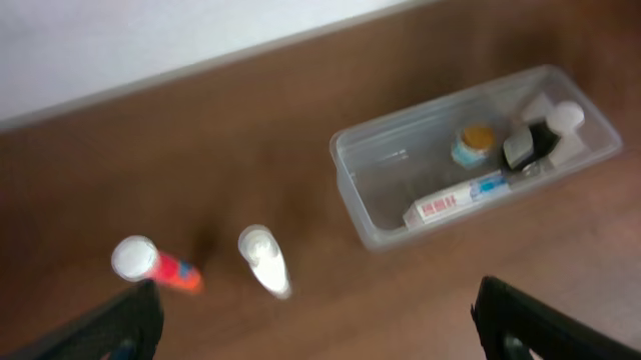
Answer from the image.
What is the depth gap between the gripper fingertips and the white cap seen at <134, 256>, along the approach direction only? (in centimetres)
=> 14.9 cm along the approach axis.
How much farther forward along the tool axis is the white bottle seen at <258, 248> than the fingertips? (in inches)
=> Around 6.0 in to go.
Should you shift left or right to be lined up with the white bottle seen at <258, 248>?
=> From what I can see, left.
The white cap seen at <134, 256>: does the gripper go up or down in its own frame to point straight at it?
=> For pointing at the white cap seen at <134, 256>, the required vertical shift in gripper coordinates is down.
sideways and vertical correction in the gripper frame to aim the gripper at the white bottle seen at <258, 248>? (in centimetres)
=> You'd move 5.3 cm to the left and 10.2 cm down.
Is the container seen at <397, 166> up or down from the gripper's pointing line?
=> In the tool frame, pointing straight at the container seen at <397, 166> requires the gripper to move down.
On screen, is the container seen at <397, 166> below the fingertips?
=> No.
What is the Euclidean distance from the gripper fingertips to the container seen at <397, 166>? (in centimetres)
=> About 39.1 cm straight-line.
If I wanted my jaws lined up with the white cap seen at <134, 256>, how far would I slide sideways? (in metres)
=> Best guess: 0.160 m to the left.
